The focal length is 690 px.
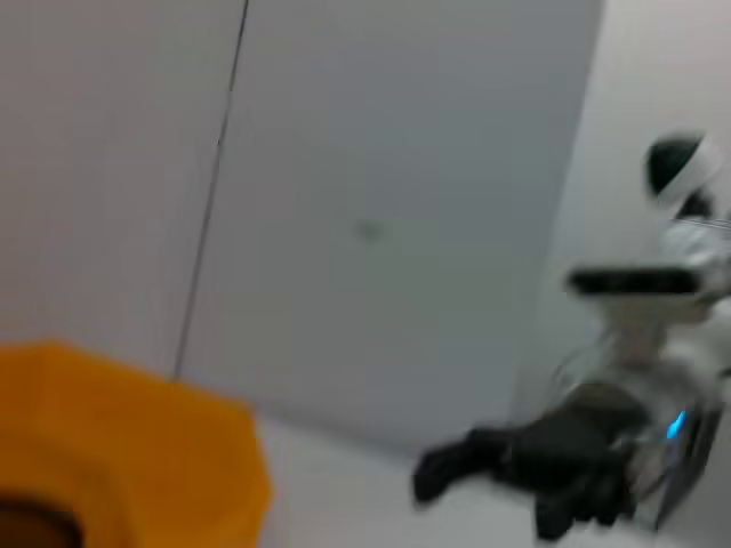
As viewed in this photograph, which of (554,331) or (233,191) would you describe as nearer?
(233,191)

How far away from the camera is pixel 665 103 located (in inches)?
93.06

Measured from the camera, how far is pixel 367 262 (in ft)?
2.707

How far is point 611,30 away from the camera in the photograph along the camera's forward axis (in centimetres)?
239.4

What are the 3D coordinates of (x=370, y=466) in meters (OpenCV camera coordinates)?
(0.015, 0.223, 0.818)

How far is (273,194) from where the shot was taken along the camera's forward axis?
0.847 m

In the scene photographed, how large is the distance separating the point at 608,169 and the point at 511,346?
5.861ft

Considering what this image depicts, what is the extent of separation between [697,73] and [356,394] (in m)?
2.075

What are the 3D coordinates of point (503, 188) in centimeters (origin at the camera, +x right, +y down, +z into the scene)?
(16.6, -10.0, 79.4)

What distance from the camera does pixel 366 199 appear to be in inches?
32.50

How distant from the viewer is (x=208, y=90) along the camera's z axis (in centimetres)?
83.1

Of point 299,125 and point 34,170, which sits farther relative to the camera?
point 299,125

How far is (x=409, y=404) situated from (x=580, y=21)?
0.474m

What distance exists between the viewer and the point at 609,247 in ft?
7.753

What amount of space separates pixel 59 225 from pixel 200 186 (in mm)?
247

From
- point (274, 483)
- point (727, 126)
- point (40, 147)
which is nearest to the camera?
point (40, 147)

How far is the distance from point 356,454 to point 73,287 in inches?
14.54

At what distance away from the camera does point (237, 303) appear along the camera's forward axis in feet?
2.804

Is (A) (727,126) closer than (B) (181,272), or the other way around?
(B) (181,272)

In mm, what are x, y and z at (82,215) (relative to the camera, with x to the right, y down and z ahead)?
(-257, -58, 654)

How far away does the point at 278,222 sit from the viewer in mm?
846

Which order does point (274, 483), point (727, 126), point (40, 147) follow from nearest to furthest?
point (40, 147) < point (274, 483) < point (727, 126)

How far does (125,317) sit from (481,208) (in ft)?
1.370
